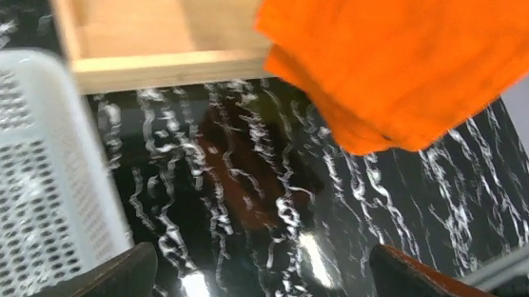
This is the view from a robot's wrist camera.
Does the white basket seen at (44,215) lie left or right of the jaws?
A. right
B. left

B

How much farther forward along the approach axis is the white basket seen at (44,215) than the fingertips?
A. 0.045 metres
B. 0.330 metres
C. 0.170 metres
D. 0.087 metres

C

